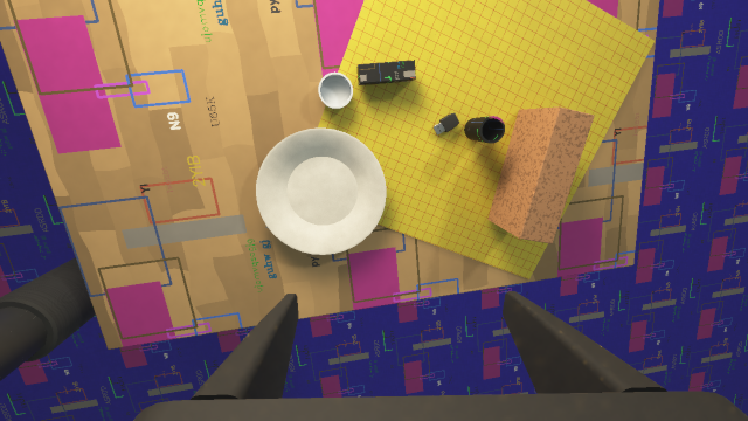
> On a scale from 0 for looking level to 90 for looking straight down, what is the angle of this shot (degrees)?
74
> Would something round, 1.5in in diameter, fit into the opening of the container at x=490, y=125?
no
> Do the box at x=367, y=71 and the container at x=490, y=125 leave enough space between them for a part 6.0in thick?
no
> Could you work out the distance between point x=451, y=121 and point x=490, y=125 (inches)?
1.9
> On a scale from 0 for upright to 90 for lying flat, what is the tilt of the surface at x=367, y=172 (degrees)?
63
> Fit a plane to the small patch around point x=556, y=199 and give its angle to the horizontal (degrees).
0
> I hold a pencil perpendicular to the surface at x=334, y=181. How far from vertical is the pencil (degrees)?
0
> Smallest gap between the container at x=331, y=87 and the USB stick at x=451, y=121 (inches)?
4.4
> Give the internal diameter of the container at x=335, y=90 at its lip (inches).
1.4
